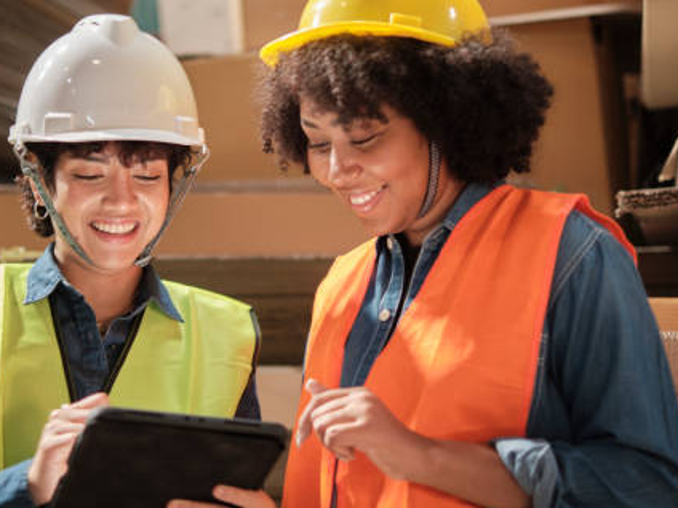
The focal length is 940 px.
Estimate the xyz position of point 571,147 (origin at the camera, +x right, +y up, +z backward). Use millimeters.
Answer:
(776, 355, -3170)

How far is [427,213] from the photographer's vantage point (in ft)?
6.07

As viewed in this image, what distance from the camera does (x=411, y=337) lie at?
5.53 ft

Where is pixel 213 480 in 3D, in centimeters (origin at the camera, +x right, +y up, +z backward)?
(-21, -38, -157)

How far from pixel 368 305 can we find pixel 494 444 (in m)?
0.46

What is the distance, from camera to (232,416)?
2047mm

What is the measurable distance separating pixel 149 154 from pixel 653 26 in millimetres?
1529

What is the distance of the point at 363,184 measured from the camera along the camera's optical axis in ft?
5.80

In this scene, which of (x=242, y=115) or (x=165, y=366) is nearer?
(x=165, y=366)

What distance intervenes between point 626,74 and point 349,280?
6.80ft

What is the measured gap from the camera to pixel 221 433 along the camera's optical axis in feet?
4.93

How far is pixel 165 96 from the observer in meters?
1.98

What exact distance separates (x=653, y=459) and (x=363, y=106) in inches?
30.7

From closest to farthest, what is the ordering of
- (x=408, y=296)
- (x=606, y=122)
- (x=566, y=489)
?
(x=566, y=489) < (x=408, y=296) < (x=606, y=122)

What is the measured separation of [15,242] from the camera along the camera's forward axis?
3.08 m

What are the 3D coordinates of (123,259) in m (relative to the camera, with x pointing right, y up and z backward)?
(-0.44, -0.01, -1.93)

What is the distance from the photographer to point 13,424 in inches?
71.9

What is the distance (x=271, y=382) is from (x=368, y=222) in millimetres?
1127

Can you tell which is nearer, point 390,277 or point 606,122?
point 390,277

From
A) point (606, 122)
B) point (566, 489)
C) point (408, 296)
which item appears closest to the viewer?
point (566, 489)

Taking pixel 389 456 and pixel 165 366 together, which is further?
pixel 165 366

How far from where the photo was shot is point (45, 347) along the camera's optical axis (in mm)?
1865

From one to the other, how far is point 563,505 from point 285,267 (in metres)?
1.60
